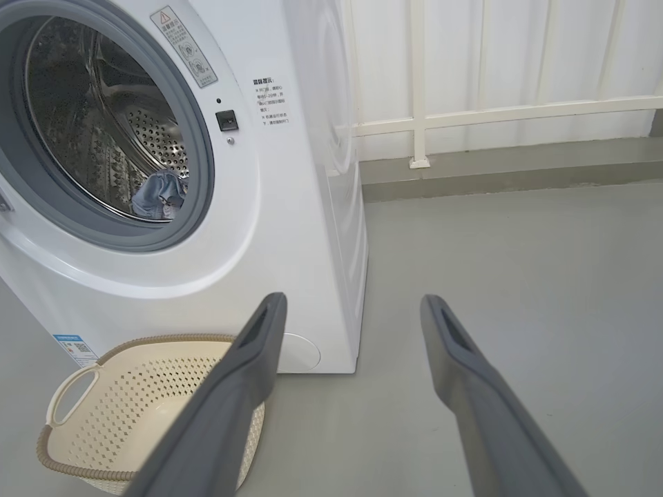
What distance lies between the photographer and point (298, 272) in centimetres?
46.9

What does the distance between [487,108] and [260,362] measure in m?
1.302

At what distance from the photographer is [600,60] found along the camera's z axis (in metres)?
1.004

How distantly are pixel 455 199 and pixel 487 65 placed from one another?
0.437m

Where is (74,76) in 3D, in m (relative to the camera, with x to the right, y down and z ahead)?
(-0.454, -0.303, 0.601)

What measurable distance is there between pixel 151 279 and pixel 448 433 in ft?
1.645

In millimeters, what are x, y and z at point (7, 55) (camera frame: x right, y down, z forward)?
(-386, -231, 399)

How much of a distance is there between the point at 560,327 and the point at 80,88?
0.982 m

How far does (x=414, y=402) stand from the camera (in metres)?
0.537

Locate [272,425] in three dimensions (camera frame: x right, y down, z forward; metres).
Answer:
(-0.093, 0.281, 0.545)

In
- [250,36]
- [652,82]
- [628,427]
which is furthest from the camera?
[652,82]

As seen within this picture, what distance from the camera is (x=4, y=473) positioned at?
21.70 inches

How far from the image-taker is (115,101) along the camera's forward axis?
2.241ft

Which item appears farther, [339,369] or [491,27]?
[491,27]

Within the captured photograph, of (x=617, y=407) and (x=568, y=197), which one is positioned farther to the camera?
(x=568, y=197)

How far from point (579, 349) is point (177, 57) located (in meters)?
0.722

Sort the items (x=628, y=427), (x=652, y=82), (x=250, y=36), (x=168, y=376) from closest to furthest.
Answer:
(x=250, y=36)
(x=628, y=427)
(x=168, y=376)
(x=652, y=82)

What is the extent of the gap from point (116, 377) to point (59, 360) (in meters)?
0.325

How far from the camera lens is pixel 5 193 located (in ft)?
1.578

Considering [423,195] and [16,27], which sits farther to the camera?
[423,195]

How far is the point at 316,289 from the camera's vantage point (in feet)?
1.580

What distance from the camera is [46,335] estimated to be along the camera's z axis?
0.840 metres

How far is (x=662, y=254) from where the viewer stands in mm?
722
